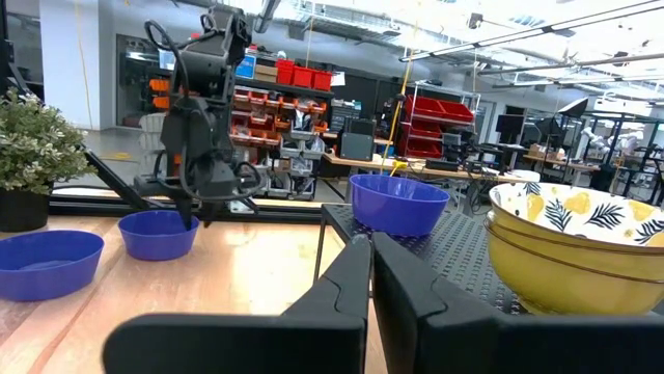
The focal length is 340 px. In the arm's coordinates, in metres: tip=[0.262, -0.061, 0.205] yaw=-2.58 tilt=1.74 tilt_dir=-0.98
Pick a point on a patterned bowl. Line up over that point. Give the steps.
Patterned bowl: pixel (573, 216)
Spot straight below the gripper: below the picture
Offset right in the picture ≈ 0.188 m
Offset up in the picture ≈ 0.159 m
Picture right, in the arm's axes = (cos(yaw), sin(yaw)) = (cos(-2.58), sin(-2.58)) = (-0.846, -0.533)
Picture up, in the arm's axes = (-sin(yaw), cos(yaw)) = (0.533, -0.846)
Move = offset right × picture right + offset up × picture up = 0.188 × (-0.846, -0.533) + 0.159 × (0.533, -0.846) = (-0.074, -0.235) m
New position = tip + move = (0.262, -0.061) + (-0.074, -0.235) = (0.188, -0.296) m
Distance to move = √((-0.074)² + (-0.235)²) = 0.246 m
Lined up before moving (within 0.02 m)? 0.246 ≥ 0.02, so no
